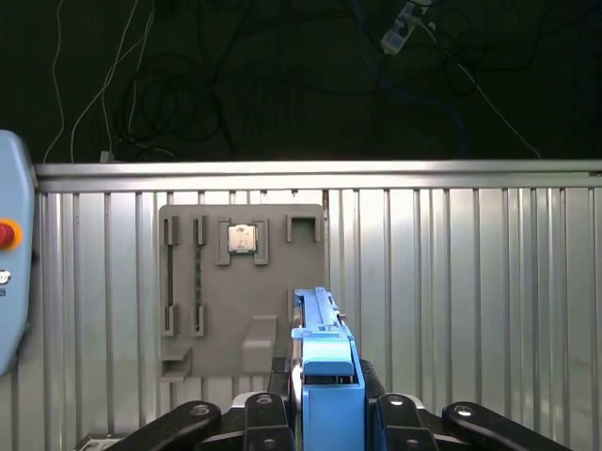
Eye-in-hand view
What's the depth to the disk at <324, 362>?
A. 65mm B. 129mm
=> B
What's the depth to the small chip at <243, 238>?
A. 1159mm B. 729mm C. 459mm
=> C
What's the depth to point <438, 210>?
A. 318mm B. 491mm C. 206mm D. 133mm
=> B
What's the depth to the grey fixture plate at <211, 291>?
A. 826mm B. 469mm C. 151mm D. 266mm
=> B
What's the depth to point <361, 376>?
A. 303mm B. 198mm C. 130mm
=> C
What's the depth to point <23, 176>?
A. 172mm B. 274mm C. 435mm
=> C
